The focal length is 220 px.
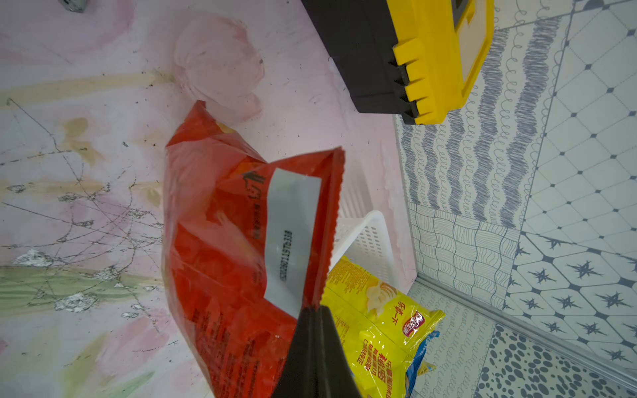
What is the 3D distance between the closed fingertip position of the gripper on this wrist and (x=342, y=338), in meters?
0.29

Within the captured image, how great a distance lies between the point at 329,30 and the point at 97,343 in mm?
447

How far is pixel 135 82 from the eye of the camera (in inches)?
8.36

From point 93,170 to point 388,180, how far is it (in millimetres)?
543

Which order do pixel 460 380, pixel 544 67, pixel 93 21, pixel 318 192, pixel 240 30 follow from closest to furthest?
pixel 318 192
pixel 93 21
pixel 240 30
pixel 544 67
pixel 460 380

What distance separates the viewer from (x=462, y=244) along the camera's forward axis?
0.68 metres

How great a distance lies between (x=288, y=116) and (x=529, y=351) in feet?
3.12

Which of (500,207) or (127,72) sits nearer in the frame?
(127,72)

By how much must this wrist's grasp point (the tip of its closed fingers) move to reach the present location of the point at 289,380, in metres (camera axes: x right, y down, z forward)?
(-0.007, -0.004, -0.035)

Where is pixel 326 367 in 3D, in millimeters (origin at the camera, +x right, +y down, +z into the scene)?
(4, 46, 63)

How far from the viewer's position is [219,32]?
0.25 metres

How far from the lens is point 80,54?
18.6 cm

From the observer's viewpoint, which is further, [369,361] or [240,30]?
[369,361]

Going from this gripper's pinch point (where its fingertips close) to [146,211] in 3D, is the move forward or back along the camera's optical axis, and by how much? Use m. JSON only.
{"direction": "forward", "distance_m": 0.143}

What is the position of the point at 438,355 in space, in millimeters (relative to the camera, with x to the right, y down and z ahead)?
(413, 505, 745)

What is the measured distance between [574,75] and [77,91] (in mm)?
611

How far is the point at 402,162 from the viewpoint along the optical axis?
2.104ft

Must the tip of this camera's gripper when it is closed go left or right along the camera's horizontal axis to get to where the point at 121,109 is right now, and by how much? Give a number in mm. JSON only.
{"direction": "left", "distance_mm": 181}

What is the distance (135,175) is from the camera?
22.6 cm

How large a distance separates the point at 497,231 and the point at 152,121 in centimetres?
74.3

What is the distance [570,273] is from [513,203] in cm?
21.0

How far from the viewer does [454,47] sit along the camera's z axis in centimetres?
25.9

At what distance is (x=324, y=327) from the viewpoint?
8.0 cm

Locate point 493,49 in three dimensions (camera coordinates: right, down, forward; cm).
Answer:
(30.0, -22.7, 37.4)

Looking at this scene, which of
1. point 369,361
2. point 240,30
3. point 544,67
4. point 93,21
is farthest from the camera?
point 544,67

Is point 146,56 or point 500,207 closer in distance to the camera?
point 146,56

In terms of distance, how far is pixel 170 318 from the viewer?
0.28 m
